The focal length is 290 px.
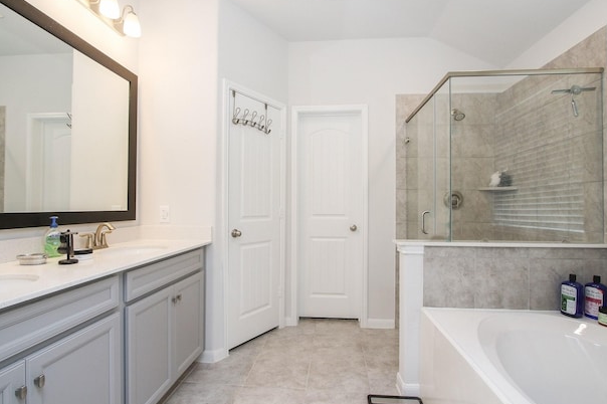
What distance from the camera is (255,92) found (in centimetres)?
253

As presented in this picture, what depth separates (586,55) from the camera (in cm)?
180

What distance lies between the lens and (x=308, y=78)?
2.94 meters

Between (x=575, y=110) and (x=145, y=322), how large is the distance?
2788 millimetres

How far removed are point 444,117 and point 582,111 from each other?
2.54ft

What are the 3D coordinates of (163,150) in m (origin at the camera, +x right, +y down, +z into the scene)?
(-1.07, -0.40, 2.24)

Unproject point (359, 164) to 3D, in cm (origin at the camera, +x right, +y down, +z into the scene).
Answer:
(57, -38, 297)

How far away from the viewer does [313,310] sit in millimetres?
3047

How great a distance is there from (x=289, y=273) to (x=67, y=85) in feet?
7.22

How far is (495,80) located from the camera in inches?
75.5

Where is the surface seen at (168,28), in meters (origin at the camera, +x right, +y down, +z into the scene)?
(-1.05, -1.34, 2.26)

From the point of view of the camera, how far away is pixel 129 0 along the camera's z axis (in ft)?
7.11

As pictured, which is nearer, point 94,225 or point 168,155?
point 94,225

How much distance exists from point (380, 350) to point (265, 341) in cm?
96

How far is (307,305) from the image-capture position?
3052 mm

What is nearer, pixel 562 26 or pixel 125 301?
pixel 125 301

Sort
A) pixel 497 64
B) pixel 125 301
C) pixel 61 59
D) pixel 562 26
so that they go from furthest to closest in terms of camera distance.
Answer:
pixel 497 64, pixel 562 26, pixel 61 59, pixel 125 301

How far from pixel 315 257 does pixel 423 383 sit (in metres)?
1.53

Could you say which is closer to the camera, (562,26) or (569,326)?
(569,326)

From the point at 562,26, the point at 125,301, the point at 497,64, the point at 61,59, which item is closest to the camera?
the point at 125,301

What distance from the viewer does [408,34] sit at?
9.21 ft

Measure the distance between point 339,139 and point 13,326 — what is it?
8.79ft

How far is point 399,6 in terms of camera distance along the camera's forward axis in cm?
240
